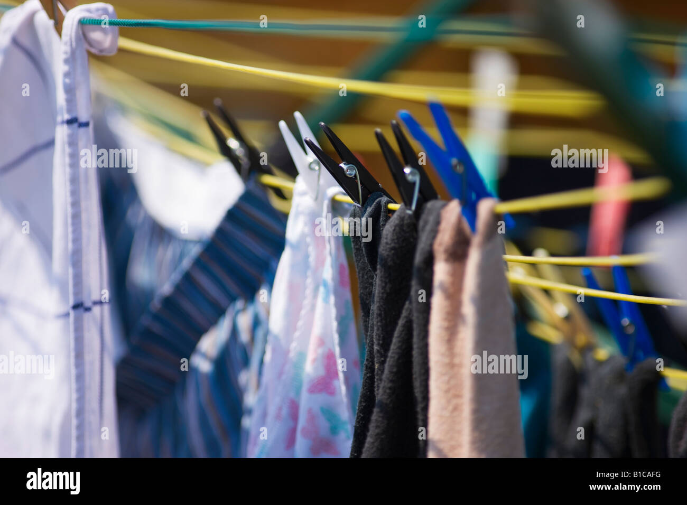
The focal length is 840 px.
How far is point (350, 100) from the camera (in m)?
0.656
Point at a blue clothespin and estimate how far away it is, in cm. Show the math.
Location: (448, 160)
Edges: (407, 111), (507, 227)
Size in the image = √((507 − 407)² + (227 − 111)²) = 153 px
Actual size ≈ 7.6 cm
Distance from the camera = focal length × actual size / size in the image = 840 × 7.6 / 153 = 41.7 cm
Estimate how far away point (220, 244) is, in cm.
56.7
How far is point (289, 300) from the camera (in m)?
0.514
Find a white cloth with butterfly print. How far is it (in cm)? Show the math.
Location: (309, 339)
Edges: (302, 455), (324, 172)
Size in the image = √((324 − 302)² + (455 − 172)²) = 284 px
Actual size ≈ 16.9 cm
Distance from the camera = focal length × actual size / size in the image = 840 × 16.9 / 284 = 50.0 cm
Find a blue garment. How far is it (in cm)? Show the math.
Location: (191, 324)
Edges: (185, 456), (251, 181)
Size in the image = √((251 − 185)² + (456 − 181)²) = 283 px
Actual size ≈ 21.2 cm
Distance from the camera = focal length × actual size / size in the image = 840 × 21.2 / 283 = 62.9 cm
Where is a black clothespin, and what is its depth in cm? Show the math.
Location: (238, 146)
Edges: (206, 111), (282, 198)
Size in the image = √((282 − 206)² + (198 − 111)²) = 116 px
Actual size ≈ 7.7 cm
Distance from the camera = focal length × actual size / size in the image = 840 × 7.7 / 116 = 55.8 cm
